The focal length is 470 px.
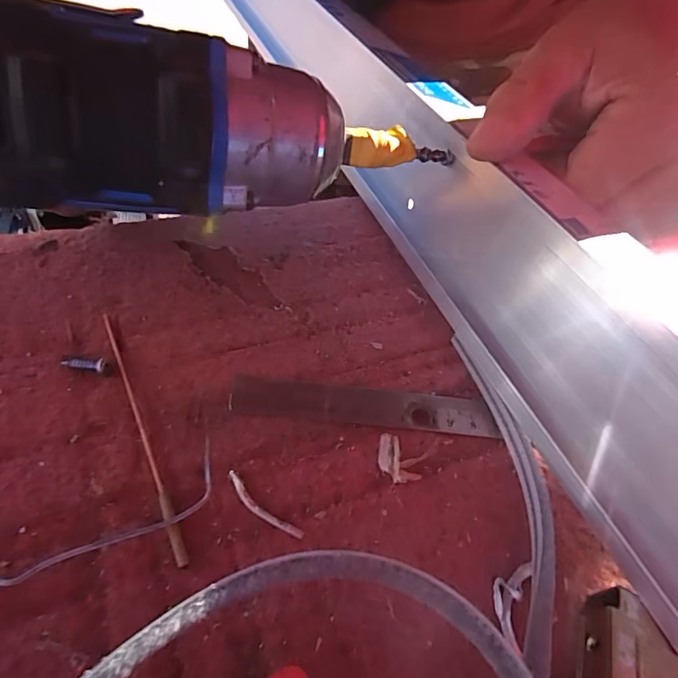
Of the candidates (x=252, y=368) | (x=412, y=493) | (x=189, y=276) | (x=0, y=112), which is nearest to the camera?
(x=0, y=112)

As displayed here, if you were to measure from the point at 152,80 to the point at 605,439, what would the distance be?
0.190 m

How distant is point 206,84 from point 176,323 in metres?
0.100

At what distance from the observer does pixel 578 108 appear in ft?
0.628

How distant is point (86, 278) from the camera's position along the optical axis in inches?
8.12

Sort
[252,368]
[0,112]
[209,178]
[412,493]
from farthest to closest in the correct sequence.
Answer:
[252,368], [412,493], [209,178], [0,112]

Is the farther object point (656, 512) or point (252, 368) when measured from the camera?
point (252, 368)

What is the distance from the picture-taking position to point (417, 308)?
237 mm

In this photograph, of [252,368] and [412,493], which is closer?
[412,493]

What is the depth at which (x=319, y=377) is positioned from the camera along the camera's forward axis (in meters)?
0.201

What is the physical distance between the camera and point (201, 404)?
181 mm

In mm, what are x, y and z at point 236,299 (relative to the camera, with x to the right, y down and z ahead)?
(-49, -19, 218)

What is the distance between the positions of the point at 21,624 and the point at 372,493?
11.2cm

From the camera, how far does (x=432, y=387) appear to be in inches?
8.22

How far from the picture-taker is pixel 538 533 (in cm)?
15.8

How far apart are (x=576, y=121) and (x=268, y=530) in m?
0.199

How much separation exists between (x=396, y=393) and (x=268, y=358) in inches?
2.25

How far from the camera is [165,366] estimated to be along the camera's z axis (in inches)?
7.44

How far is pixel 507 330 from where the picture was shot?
20.1cm

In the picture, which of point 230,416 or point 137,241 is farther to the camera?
point 137,241

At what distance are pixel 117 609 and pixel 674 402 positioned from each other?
0.573ft

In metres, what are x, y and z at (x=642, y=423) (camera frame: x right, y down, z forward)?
(0.097, 0.027, 0.156)

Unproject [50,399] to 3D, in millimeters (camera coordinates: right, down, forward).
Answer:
(-109, 23, 171)
